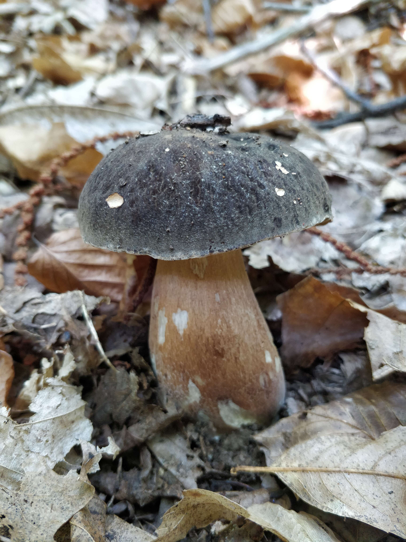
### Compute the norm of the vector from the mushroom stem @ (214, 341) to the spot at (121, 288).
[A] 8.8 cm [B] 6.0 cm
[B] 6.0 cm

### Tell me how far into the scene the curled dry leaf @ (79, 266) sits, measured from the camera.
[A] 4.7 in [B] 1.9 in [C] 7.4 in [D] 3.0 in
[C] 7.4 in

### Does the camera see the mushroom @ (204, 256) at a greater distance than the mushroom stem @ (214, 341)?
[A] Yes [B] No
[B] No

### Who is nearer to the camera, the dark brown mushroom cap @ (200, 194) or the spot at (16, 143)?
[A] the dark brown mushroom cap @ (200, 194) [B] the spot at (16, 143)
[A] the dark brown mushroom cap @ (200, 194)

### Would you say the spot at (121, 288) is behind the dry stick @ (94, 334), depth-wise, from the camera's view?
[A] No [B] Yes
[B] Yes

